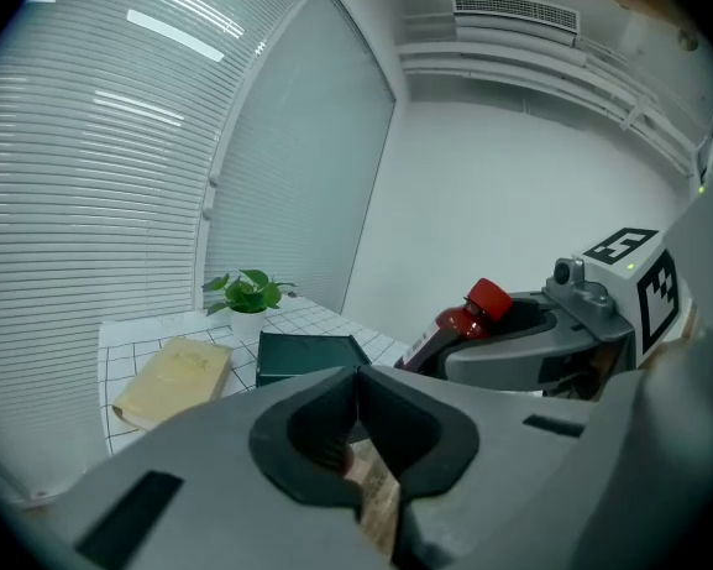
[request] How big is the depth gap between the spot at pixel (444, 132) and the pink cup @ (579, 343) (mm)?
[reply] This image doesn't seem to have a pink cup in it.
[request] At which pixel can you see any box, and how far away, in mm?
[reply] (308, 357), 389 mm
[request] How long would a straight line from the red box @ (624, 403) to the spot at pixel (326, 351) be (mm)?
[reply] The camera can't see the red box from here.
